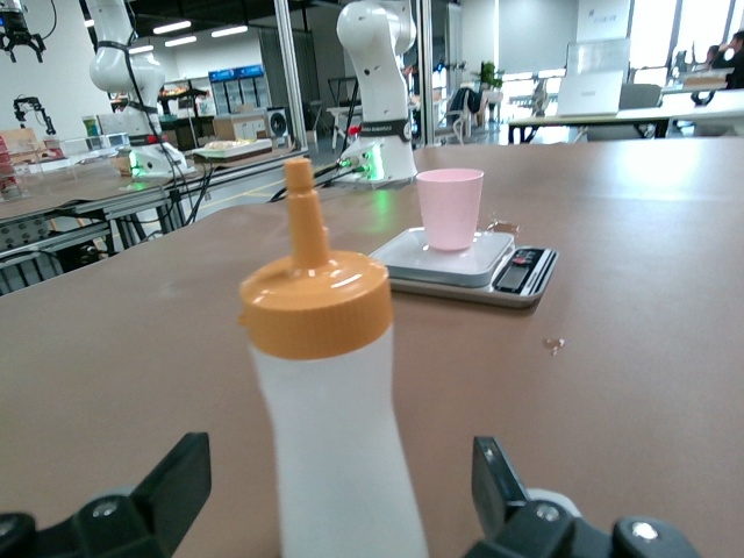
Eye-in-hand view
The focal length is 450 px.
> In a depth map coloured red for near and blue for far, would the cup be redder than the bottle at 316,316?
No.
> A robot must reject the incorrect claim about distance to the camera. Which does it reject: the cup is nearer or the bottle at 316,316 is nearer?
The cup is nearer.
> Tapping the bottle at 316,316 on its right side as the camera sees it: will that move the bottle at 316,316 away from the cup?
Yes.
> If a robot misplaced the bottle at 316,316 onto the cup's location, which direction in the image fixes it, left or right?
Left.
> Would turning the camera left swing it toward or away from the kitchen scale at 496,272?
Away from.
